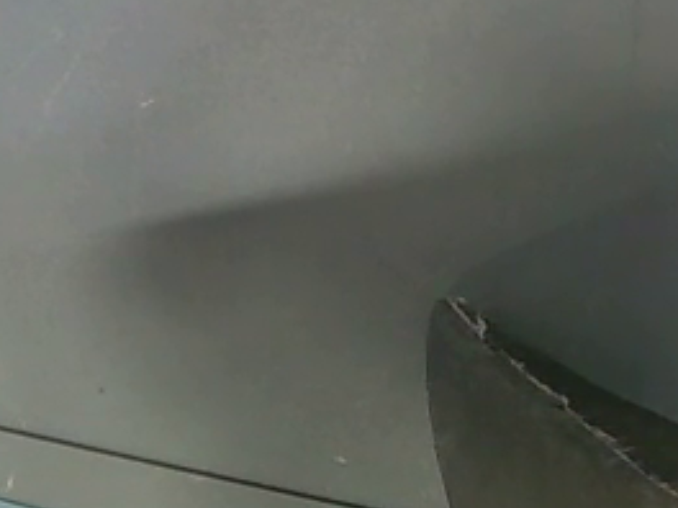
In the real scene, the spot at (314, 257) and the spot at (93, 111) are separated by 2 in, point to point.
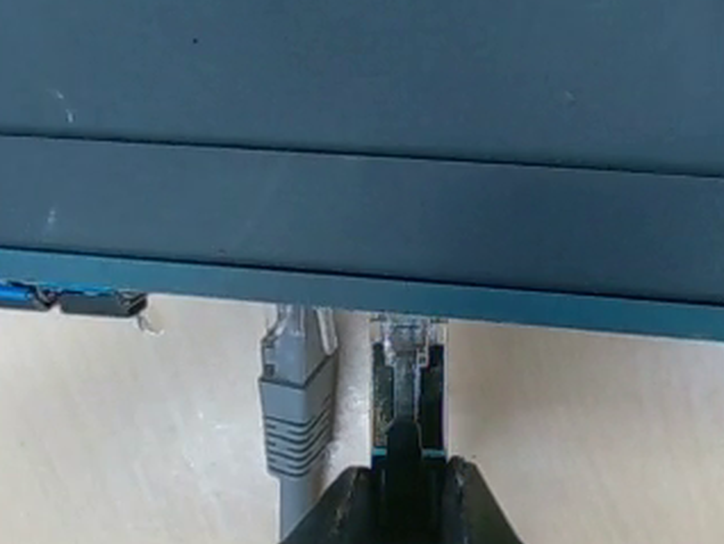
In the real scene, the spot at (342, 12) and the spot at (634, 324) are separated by 2 in, point to point.
